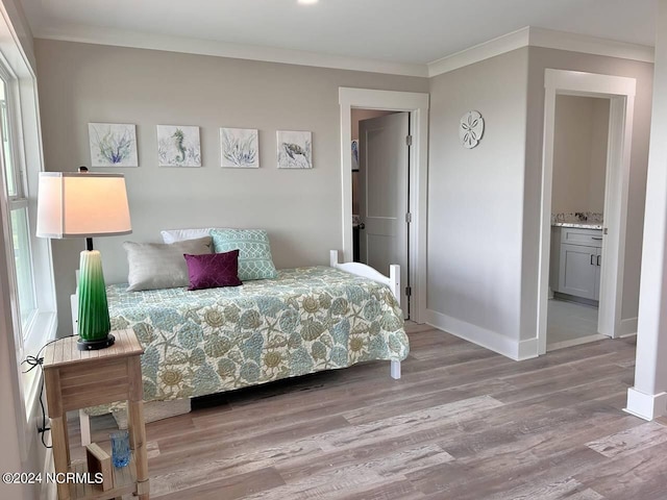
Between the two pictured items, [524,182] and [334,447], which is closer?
[334,447]

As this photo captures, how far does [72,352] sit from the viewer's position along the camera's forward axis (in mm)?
1871

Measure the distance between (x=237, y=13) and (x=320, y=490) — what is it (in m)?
2.78

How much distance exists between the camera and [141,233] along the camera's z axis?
11.8 feet

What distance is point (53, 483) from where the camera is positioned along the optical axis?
6.87 feet

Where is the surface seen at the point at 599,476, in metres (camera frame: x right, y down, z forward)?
(1.24, 1.05, 2.24)

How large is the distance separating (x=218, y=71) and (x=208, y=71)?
72mm

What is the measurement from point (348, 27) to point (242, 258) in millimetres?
1809

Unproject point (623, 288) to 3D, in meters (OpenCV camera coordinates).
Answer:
(2.55, 0.33, 4.23)

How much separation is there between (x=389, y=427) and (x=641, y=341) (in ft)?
5.07

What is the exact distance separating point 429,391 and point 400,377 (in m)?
0.28

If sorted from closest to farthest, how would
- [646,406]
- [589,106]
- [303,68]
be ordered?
[646,406], [303,68], [589,106]

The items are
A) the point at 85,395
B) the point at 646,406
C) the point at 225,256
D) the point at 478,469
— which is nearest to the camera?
the point at 85,395

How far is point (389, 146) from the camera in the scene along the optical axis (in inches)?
189

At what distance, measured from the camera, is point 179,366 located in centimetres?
280

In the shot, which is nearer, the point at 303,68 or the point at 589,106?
the point at 303,68

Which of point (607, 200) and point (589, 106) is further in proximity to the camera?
point (589, 106)

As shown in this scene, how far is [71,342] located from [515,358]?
3.09 meters

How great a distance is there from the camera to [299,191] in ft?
13.5

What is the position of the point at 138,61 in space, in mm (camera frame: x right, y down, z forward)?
(-1410, -1357, 3473)

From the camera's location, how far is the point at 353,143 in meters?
5.99

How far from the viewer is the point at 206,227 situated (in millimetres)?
3795

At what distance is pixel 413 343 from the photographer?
13.8 feet
